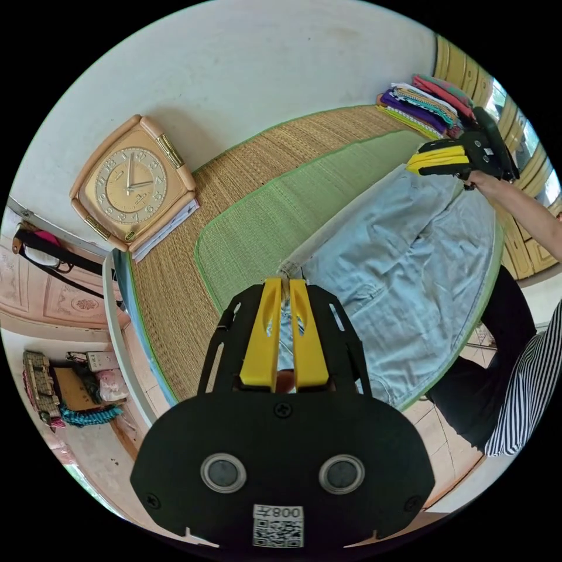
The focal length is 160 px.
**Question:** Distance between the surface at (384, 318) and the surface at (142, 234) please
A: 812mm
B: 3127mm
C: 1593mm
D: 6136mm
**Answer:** A

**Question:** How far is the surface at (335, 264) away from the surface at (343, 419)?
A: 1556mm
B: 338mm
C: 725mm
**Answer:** B

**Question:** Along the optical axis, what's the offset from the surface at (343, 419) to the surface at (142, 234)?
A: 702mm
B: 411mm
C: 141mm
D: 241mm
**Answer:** B

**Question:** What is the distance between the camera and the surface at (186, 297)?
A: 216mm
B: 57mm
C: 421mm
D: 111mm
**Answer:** C

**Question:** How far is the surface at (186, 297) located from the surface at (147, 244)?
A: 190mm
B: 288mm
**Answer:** B

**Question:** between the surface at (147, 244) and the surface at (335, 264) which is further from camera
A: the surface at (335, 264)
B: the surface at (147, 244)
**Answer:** B

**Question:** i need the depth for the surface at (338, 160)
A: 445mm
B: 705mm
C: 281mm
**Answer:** A

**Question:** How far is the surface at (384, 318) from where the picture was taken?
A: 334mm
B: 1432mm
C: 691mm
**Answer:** A

